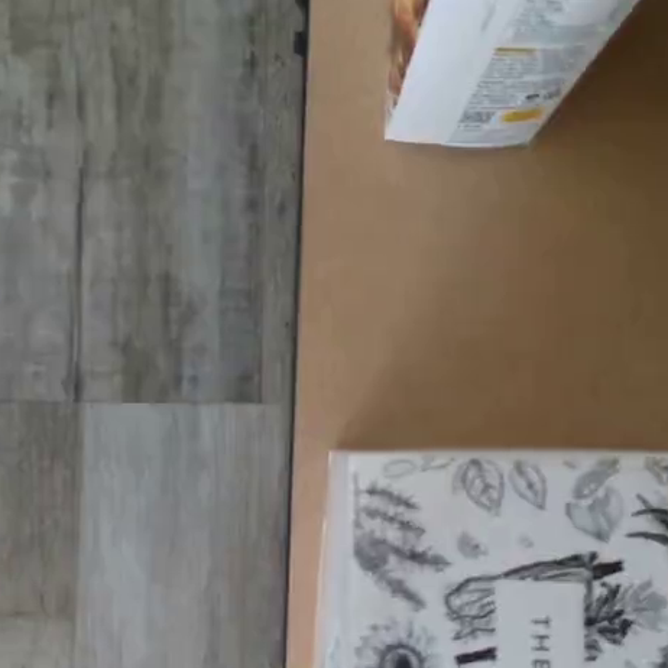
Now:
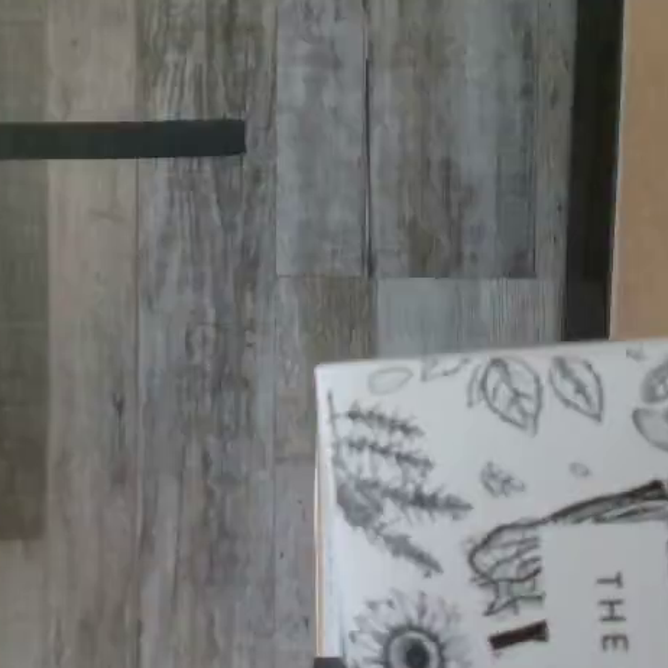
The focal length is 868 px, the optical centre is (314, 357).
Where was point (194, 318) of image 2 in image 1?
out of view
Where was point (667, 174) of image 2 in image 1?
[348, 284]
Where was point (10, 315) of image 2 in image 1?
out of view
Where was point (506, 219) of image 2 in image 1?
[230, 338]
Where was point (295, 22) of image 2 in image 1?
[4, 131]
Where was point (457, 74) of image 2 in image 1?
[177, 185]
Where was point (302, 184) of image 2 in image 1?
[4, 299]
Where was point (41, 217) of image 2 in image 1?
out of view
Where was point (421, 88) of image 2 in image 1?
[138, 200]
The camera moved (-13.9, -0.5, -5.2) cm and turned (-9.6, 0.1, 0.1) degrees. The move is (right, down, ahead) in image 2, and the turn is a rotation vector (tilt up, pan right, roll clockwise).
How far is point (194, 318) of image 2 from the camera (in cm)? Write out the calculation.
Match in image 1: out of view, so can't triangulate
Depth by eye ≈ 45.4 cm
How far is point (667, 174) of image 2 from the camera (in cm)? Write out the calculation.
Match in image 1: (348, 284)
Lens distortion: small
Without the rotation = (348, 284) rotated by (9.6, -0.1, -0.1) degrees = (347, 134)
Shift in x = 347 - 667 = -320 px
Pixels from centre = 347 - 314 = 33 px
Depth = (focal length · move right - pixels from centre · move ahead) / shift = (868 · (-13.9) - 33 · (-5.2)) / (-320) = (-12065.2 - (-171.6)) / (-320) = -11893.6 / (-320) = 37.2 cm
